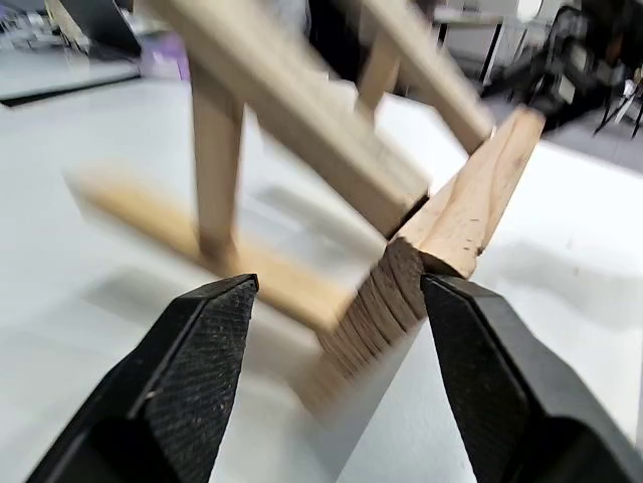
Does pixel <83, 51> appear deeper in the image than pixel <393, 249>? Yep.
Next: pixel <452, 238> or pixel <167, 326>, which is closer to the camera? That's pixel <167, 326>.
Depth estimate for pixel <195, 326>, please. It's about 65 millimetres away.
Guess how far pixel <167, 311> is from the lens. 69 millimetres or so.
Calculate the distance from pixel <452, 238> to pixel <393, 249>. I'd say 19 millimetres.
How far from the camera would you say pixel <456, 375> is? Somewhere near 75 millimetres.
